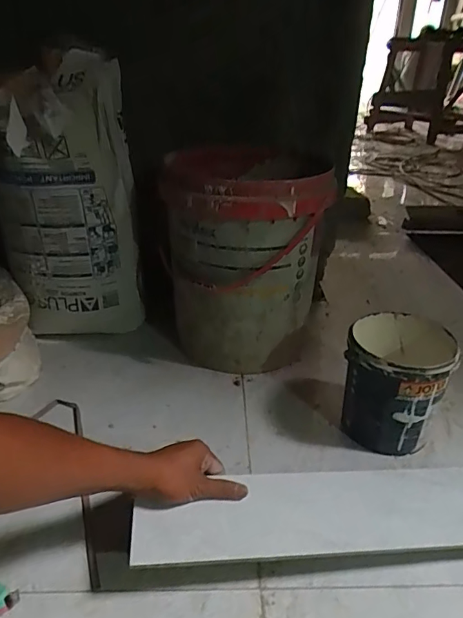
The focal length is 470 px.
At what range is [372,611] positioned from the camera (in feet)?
1.714

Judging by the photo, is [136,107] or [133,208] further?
[133,208]

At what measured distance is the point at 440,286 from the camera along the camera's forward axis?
1147 mm

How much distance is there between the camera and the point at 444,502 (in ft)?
1.918

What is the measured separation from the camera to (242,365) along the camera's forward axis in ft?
2.958

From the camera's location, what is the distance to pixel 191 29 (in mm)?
759

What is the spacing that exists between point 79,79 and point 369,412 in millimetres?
686

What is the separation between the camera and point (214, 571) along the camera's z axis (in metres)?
0.556

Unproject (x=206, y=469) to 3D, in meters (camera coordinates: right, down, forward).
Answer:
(-0.031, 0.195, 0.572)

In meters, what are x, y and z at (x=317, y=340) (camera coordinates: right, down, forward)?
(0.191, 0.069, 1.045)

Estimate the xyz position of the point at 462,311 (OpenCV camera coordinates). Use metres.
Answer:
(0.542, 0.007, 1.106)

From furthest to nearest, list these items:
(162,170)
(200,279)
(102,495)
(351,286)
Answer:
(351,286)
(162,170)
(200,279)
(102,495)

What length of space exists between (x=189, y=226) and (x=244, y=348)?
256 mm

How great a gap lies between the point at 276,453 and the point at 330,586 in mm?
213

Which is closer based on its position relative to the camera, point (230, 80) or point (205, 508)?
point (205, 508)

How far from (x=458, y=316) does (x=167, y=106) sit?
79.4cm

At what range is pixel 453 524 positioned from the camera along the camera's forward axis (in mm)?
567

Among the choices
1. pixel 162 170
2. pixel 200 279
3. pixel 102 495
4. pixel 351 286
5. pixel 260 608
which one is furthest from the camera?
pixel 351 286

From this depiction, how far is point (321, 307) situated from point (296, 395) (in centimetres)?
33.8

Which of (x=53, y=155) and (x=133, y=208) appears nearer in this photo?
(x=53, y=155)

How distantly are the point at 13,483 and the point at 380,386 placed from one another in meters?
0.487

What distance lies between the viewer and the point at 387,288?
1160mm

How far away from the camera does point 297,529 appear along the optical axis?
536 mm
